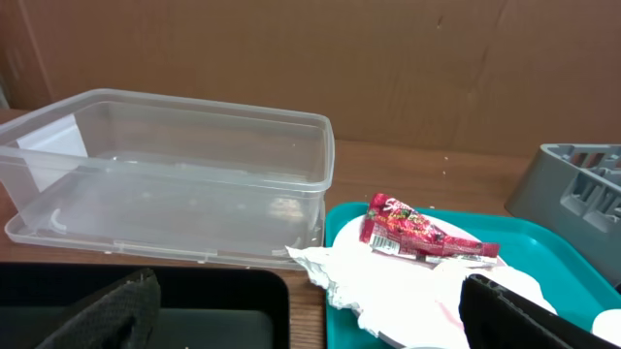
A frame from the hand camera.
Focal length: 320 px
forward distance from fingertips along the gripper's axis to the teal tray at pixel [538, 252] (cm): 23.2
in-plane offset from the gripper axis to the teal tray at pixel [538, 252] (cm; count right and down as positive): (27.8, 18.1)
